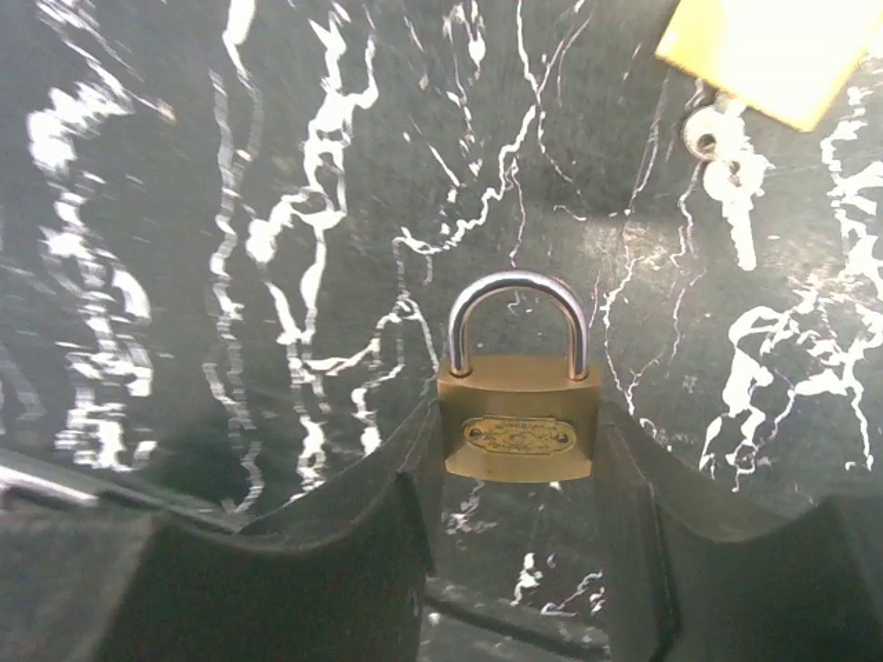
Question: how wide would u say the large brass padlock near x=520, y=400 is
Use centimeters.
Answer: Just about 3.7cm.

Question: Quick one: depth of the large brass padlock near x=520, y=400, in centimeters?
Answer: Maybe 13.4cm.

